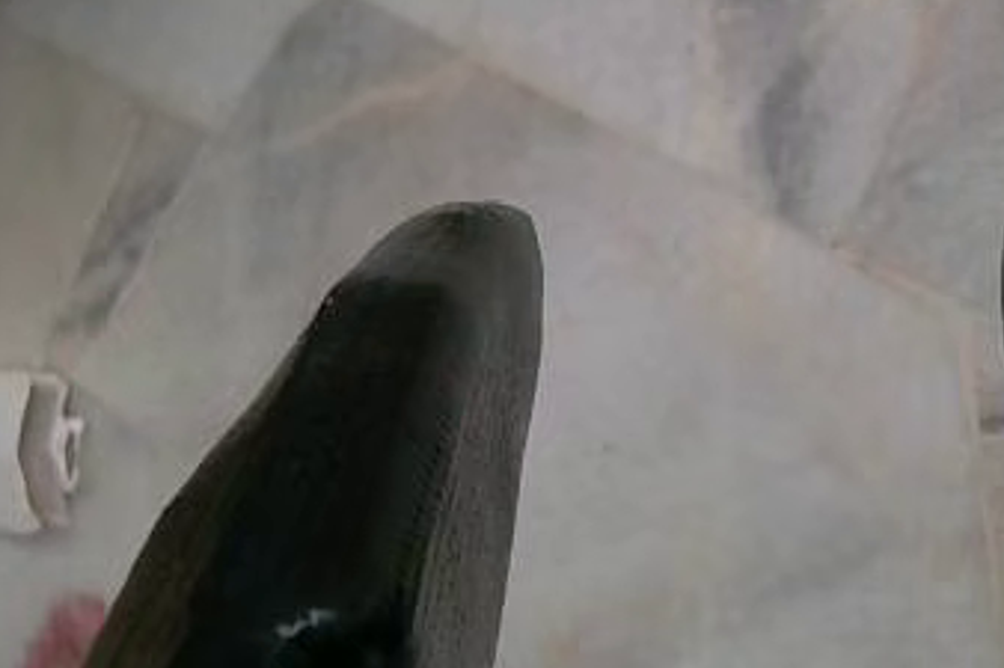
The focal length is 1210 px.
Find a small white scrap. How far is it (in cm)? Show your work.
Location: (19, 449)
Opposite edges: (6, 536), (25, 373)
Size in pixels = sqrt((25 - 6)**2 + (536 - 373)**2) = 164 px
True size ~ 10.9 cm
Depth = focal length * true size / size in pixels = 1210 * 10.9 / 164 = 80.4 cm
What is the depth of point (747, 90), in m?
0.67
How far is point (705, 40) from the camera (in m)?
0.68
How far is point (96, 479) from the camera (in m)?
0.80
